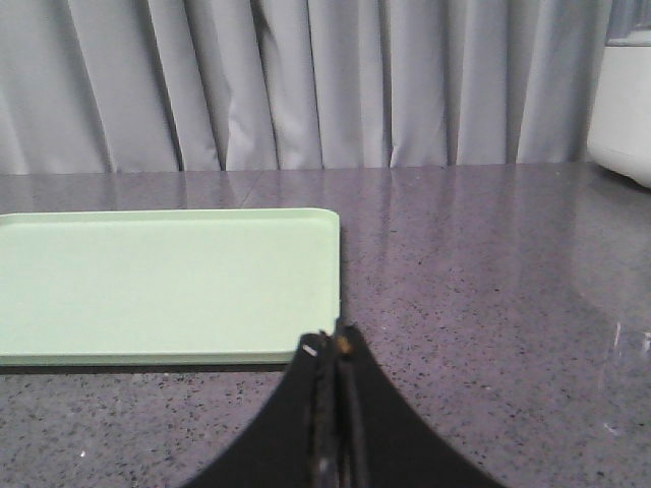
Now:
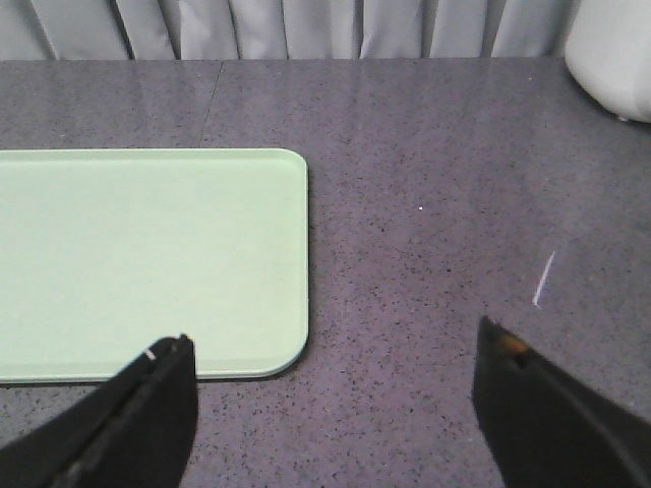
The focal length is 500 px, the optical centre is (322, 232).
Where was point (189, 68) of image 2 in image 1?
[231, 177]
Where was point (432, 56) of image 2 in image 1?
[459, 163]
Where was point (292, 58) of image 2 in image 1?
[327, 167]
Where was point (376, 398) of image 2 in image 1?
[422, 385]
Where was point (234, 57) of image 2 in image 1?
[273, 167]
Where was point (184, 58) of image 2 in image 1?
[228, 169]
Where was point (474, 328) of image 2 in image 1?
[534, 332]
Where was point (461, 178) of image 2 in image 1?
[500, 230]
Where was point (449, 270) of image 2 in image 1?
[497, 290]
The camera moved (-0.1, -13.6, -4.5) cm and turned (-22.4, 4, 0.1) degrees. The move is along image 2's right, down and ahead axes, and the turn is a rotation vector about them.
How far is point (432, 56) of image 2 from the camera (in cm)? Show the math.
Match in image 1: (459, 163)
Lens distortion: small
With the camera's turn undone = (459, 163) rotated by (22.4, -4, -0.1) degrees = (438, -56)
Parallax in y = -56 - 56 = -112 px
Pixels from centre = -56 - 232 = -288 px
Depth = (focal length × move down - pixels from centre × move ahead) / parallax = (500 × (-13.6) - (-288) × (-4.5)) / (-112) = (-6800 - 1296) / (-112) = -8096 / (-112) = 72.3 cm
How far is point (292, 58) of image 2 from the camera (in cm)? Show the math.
Match in image 1: (327, 167)
Lens distortion: small
With the camera's turn undone = (327, 167) rotated by (22.4, -4, -0.1) degrees = (289, -55)
Parallax in y = -55 - 58 = -113 px
Pixels from centre = -55 - 232 = -287 px
Depth = (focal length × move down - pixels from centre × move ahead) / parallax = (500 × (-13.6) - (-287) × (-4.5)) / (-113) = (-6800 - 1291.5) / (-113) = -8091.5 / (-113) = 71.6 cm
